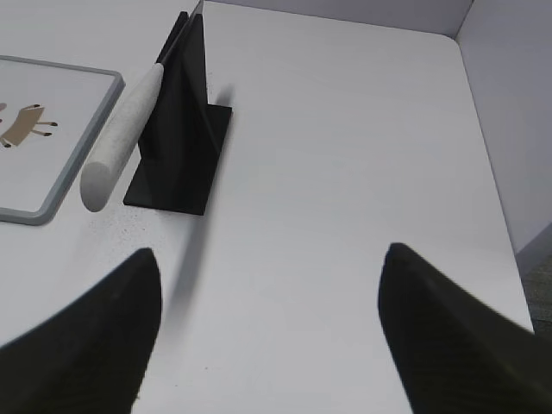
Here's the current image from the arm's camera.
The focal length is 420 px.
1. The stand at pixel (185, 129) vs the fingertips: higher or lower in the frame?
higher
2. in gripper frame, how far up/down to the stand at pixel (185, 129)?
down: 41 mm
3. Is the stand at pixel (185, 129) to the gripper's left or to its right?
left
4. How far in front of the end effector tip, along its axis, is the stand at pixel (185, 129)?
around 296 mm
